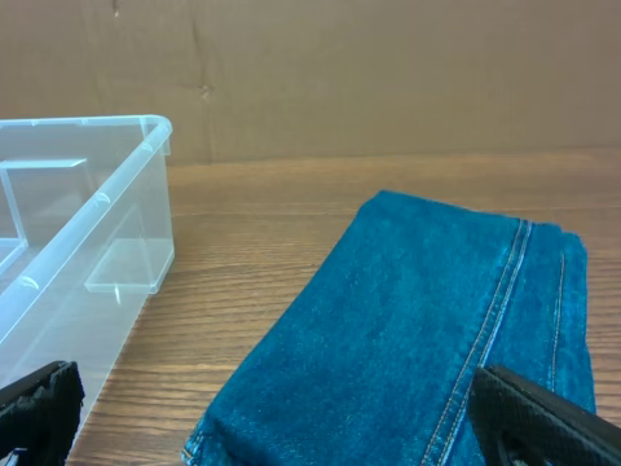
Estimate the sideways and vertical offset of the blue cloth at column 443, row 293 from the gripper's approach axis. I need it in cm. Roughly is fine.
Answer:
12 centimeters right and 9 centimeters down
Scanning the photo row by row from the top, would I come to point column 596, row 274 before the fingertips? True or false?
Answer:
true
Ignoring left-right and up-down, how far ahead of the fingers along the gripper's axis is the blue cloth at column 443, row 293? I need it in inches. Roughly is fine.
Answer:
7 inches
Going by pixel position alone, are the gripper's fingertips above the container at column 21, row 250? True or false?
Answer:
false
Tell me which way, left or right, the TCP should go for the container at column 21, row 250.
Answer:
left
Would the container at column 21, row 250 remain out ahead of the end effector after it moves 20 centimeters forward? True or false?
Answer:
true
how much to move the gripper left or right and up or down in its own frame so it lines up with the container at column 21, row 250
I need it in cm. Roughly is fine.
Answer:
27 centimeters left and 13 centimeters down
